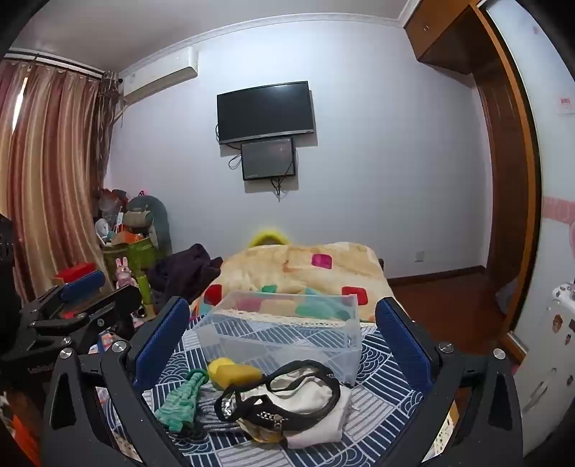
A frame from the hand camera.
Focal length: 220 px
Find which of the point at (447, 351) and the point at (376, 168) lies farther from the camera.
Answer:
point at (376, 168)
So is the point at (312, 200) further from the camera than 0.7 meters, would you say?
Answer:
yes
Depth-wise, which is further back, the point at (303, 390) or the point at (283, 374)?
Answer:
point at (283, 374)
Does the point at (109, 158) sit beyond the 3 meters mark from the camera?
Answer:
no
Distance between the point at (376, 168) and the point at (283, 374) please
Measure in m. Just the number.
Answer:
1.613
Give an estimate of the distance between the point at (303, 390) and the point at (312, 200). Measure in m. Just the number.
Answer:
1.501
Can you tell how far the point at (146, 302) is from the camera (m)? Just the number.
Answer:
1.009
